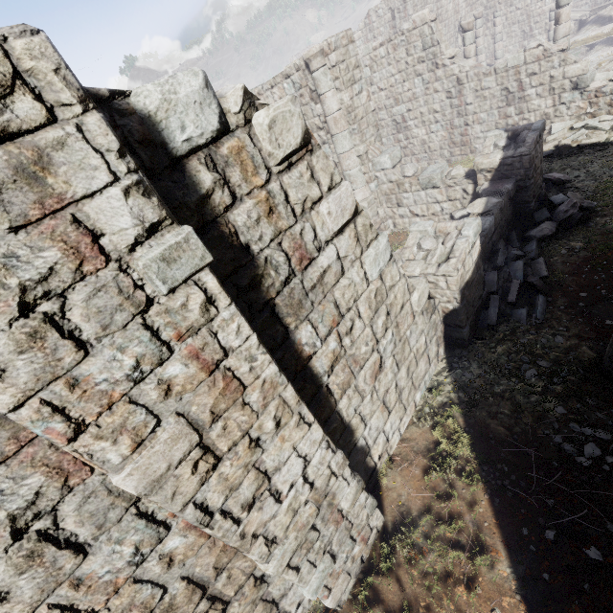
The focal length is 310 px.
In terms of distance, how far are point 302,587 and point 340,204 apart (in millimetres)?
4402

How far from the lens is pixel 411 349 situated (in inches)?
217

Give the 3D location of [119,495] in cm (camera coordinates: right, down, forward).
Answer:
(-140, 141, 229)

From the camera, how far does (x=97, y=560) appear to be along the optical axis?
2248 mm

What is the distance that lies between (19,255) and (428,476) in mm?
5733

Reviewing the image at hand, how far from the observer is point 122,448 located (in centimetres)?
188

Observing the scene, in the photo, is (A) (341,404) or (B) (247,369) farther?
(A) (341,404)

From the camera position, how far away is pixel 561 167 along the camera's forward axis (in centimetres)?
1065

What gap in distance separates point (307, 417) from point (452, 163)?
644 inches

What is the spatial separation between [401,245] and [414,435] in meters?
7.32

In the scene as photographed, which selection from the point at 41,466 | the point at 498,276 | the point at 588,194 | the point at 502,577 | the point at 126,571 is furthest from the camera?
the point at 588,194

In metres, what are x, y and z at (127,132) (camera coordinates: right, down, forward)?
(-1.17, -1.14, 2.01)

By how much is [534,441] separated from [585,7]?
141 ft

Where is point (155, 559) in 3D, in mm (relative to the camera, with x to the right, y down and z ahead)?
(-1266, 2126, 2572)

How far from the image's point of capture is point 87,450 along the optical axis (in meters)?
1.75

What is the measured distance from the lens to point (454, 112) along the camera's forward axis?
1392 cm

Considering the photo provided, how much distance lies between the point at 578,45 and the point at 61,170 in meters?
29.9

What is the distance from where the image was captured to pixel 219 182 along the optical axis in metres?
2.51

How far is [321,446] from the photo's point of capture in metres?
3.33

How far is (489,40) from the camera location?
26.1 m

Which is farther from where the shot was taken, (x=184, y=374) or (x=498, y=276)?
(x=498, y=276)

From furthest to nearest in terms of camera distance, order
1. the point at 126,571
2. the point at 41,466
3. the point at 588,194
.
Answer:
the point at 588,194, the point at 126,571, the point at 41,466

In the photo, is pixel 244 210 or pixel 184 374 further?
pixel 244 210
